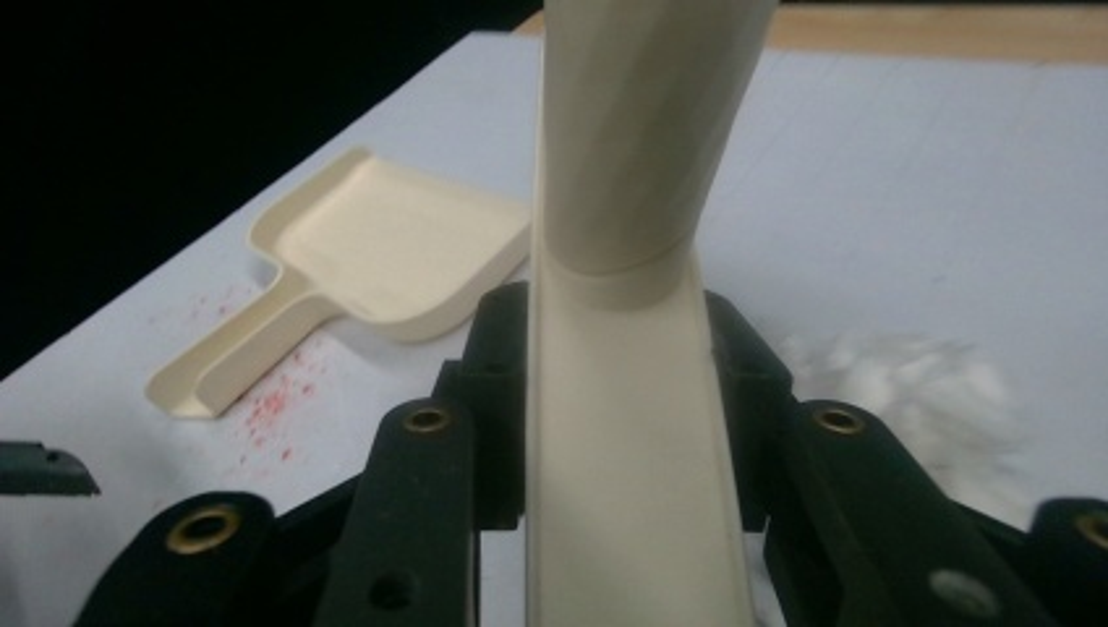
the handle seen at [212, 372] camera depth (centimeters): 24.6
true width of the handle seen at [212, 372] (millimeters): 30
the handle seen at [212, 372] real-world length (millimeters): 87
